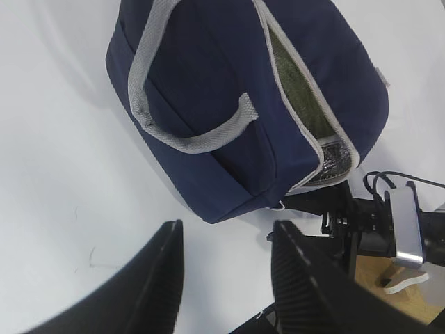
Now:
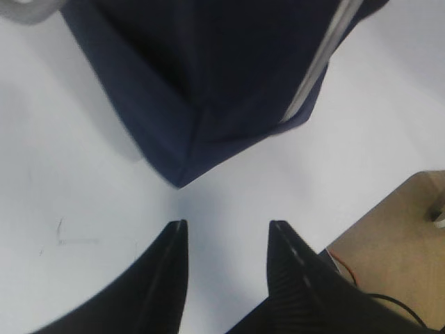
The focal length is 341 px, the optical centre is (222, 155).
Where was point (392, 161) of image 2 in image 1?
hidden
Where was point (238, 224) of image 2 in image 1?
[223, 268]
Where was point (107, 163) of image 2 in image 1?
[133, 209]
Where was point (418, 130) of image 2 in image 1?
hidden
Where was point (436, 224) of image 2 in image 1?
[385, 290]
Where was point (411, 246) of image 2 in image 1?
hidden
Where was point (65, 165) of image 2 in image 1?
[103, 207]
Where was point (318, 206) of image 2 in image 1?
hidden
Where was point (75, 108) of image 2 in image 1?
[117, 165]
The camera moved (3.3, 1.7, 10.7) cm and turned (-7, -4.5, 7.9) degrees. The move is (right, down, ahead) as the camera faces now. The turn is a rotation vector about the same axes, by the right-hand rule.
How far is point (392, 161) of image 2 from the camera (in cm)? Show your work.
In image 1: hidden, so can't triangulate
Depth ≈ 36.5 cm
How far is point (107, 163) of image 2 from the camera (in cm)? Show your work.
In image 1: (133, 209)
Lens distortion: small
Corrected for the turn = (133, 209) rotated by (7, 4.5, -7.9) degrees = (167, 176)
Disparity in x = 167 - 107 = 60 px
Pixels from centre = 167 - 222 = -55 px
Depth = (focal length × move right - pixels from centre × move ahead) / disparity = (341 × 3.3 - (-55) × 10.7) / 60 = (1125.3 - (-588.5)) / 60 = 1713.8 / 60 = 28.6 cm
